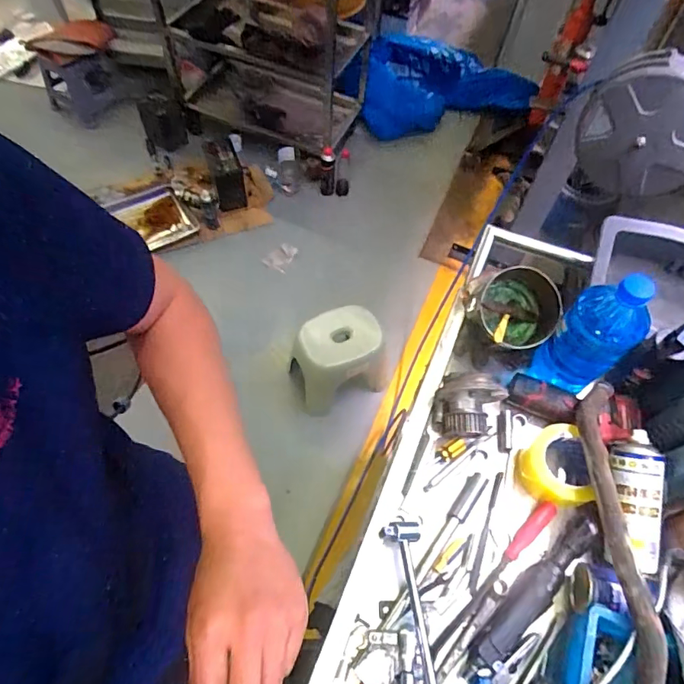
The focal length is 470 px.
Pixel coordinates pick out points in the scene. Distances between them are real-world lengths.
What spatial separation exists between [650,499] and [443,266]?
1.525 metres

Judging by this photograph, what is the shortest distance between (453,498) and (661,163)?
36.71 inches

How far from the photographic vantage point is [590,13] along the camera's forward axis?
1.846 metres

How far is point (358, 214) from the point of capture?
7.037ft

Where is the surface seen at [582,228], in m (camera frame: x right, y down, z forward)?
(0.968, -0.454, 1.917)

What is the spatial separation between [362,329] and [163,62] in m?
1.838

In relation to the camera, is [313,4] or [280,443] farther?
[313,4]

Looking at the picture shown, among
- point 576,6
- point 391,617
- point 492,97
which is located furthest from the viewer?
point 492,97

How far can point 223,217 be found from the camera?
6.857ft

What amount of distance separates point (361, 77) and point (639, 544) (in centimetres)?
222.3

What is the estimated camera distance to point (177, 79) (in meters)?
2.353

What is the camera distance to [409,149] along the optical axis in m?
2.238

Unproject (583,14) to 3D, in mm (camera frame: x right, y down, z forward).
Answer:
(934, -1262, 1875)

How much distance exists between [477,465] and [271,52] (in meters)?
2.079

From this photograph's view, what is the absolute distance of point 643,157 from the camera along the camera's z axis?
1098mm

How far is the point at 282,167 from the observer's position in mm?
2212

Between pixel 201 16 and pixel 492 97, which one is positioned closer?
pixel 201 16

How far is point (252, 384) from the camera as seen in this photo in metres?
1.670

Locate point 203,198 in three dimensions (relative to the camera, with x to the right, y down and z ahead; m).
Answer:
(-0.591, -0.606, 2.031)

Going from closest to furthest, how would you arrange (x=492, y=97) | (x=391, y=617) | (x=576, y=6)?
(x=391, y=617), (x=576, y=6), (x=492, y=97)

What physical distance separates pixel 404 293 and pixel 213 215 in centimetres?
89.0

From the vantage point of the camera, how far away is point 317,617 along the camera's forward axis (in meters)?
0.905

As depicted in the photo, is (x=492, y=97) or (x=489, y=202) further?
(x=492, y=97)
